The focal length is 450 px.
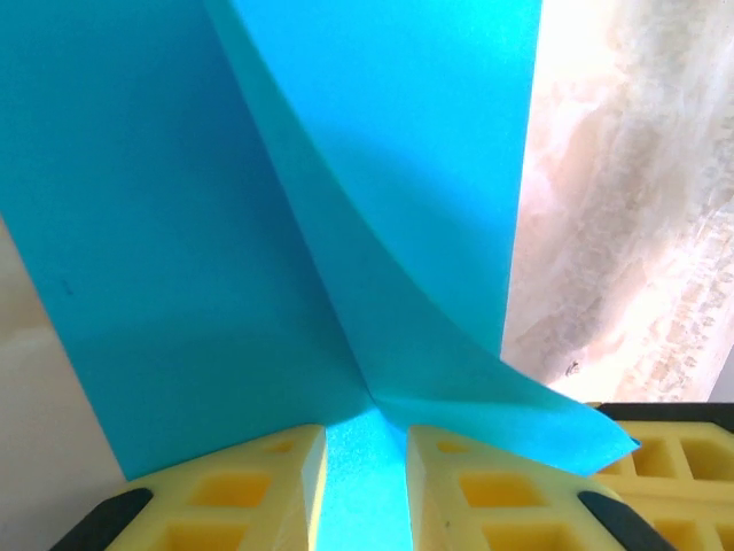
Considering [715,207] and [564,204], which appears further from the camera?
[715,207]

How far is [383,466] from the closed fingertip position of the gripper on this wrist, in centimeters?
1.9

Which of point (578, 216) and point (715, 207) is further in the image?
point (715, 207)

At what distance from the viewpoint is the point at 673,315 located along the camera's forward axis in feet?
0.840

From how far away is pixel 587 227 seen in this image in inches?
5.55

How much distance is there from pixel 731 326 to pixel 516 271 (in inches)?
17.11

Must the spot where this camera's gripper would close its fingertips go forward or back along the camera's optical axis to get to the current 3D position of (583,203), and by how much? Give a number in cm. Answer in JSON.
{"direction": "forward", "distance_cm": 4.0}

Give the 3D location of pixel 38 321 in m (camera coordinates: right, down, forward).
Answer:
(-0.038, 0.005, 0.053)

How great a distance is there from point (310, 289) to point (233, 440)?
29 millimetres

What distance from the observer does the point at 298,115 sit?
2.58 inches

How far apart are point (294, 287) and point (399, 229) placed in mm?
24

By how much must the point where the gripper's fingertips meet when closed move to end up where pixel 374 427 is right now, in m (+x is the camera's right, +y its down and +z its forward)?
(0.003, -0.001, 0.008)

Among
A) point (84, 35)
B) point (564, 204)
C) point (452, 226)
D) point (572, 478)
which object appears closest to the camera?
point (84, 35)

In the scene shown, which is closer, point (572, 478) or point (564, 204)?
point (572, 478)

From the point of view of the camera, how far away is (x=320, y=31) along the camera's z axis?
0.206ft

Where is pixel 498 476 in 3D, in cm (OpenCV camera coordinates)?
(2.2, 3.1, 7.0)

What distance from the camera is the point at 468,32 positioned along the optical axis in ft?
0.262

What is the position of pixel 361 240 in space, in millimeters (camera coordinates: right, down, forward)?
(0, -7, 79)

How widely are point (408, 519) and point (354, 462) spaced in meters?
0.037

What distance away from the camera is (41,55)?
45 mm

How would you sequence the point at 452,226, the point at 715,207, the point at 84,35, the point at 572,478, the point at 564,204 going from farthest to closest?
the point at 715,207
the point at 564,204
the point at 452,226
the point at 572,478
the point at 84,35

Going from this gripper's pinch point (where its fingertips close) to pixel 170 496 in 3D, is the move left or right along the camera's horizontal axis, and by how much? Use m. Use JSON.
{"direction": "left", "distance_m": 0.027}

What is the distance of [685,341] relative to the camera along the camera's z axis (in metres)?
0.305

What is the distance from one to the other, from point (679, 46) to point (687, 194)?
0.081 m

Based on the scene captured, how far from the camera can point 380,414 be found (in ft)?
0.335

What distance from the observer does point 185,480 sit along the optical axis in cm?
6.6
